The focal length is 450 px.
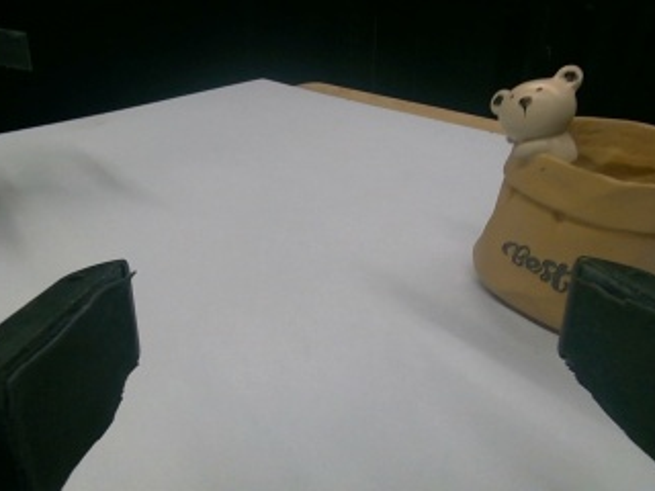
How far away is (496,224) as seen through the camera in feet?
0.694

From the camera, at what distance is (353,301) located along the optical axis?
0.750ft

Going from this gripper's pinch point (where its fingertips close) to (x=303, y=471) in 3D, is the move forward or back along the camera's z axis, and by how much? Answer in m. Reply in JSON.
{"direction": "forward", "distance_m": 0.039}

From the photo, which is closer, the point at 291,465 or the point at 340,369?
the point at 291,465

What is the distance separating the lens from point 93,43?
41.01 inches

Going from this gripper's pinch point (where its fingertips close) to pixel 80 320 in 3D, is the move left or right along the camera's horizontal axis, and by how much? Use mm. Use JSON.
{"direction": "left", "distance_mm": 43}

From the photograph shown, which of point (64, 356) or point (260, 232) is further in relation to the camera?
point (260, 232)

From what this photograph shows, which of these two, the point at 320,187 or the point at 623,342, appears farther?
the point at 320,187

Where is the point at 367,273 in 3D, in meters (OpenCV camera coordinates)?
(0.022, 0.015, 0.250)

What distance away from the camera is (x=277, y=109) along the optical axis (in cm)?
54.2

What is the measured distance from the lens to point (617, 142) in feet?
0.686

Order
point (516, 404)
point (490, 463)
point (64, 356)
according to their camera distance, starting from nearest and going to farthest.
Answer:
point (64, 356), point (490, 463), point (516, 404)

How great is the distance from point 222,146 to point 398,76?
1220 mm

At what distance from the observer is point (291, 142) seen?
44.1 cm

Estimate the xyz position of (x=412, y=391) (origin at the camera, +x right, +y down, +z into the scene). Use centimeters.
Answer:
(3.4, 5.9, 18.0)

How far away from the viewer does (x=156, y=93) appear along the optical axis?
3.939 feet

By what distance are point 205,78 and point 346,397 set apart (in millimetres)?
1287

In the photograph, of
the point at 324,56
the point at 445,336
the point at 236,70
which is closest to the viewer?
the point at 445,336

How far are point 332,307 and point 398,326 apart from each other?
34 mm

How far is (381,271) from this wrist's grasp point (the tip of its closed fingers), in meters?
0.141

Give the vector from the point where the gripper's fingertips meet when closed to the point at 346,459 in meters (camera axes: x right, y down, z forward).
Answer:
(0.003, 0.068, 0.043)

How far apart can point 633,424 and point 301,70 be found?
1.558 metres

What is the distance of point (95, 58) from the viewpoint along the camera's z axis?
105.9 cm

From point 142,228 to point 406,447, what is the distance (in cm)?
22.6

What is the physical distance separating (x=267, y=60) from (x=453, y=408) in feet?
4.633

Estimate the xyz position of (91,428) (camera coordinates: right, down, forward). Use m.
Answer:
(-0.039, 0.030, 0.071)

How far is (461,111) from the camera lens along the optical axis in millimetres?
1537
